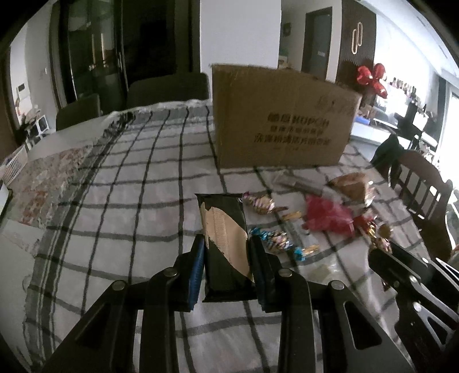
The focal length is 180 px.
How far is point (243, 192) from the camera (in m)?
0.24
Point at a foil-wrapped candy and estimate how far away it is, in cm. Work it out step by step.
Position in the image: (263, 205)
Edge pixels: (258, 213), (269, 196)
Size in the image = sqrt((269 - 258)^2 + (213 - 196)^2) = 20 px
True size ≈ 2.4 cm
Depth = focal length * true size / size in the image = 180 * 2.4 / 20 = 21.6 cm
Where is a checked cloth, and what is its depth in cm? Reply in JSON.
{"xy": [123, 222], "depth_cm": 19.7}
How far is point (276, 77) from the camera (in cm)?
17.3
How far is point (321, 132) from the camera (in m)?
0.23
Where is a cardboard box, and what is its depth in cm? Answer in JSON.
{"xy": [273, 117], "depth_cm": 21.5}
